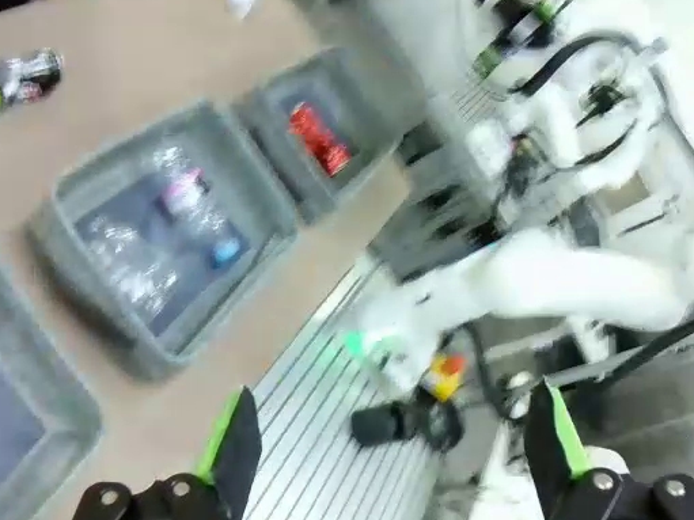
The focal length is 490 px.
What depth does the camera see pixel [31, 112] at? 48.3 centimeters.
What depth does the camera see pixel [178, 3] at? 72.1 centimeters.
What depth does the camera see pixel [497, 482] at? 97.6 centimeters.
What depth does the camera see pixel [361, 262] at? 109.2 centimeters.
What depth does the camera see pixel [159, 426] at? 48.3 centimeters.
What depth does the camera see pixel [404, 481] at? 93.6 centimeters.
